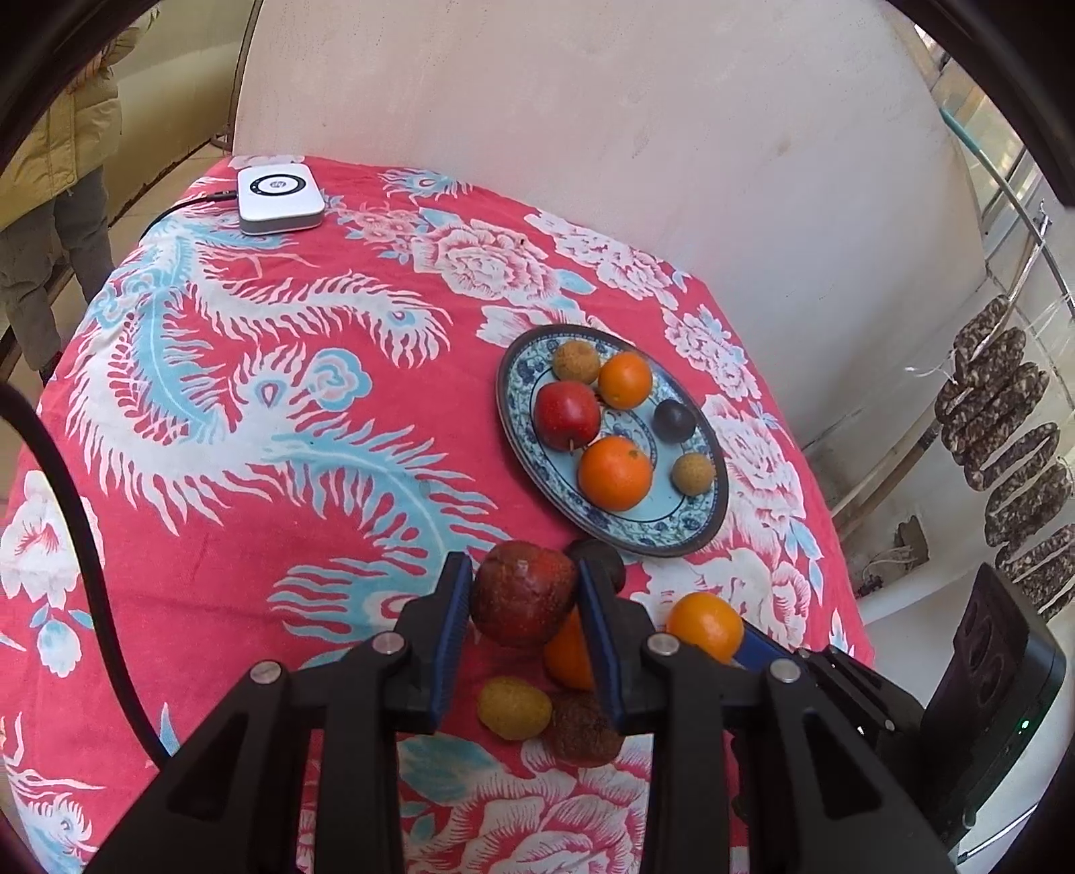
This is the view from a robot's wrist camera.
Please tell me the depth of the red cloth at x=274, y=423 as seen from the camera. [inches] 5.7 inches
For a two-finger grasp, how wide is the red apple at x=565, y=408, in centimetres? 3.1 centimetres
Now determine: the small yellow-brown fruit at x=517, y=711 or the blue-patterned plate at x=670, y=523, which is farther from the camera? the blue-patterned plate
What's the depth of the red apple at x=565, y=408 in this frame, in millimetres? 178 millimetres
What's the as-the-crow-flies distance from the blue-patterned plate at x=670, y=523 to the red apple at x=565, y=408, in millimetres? 82 millimetres
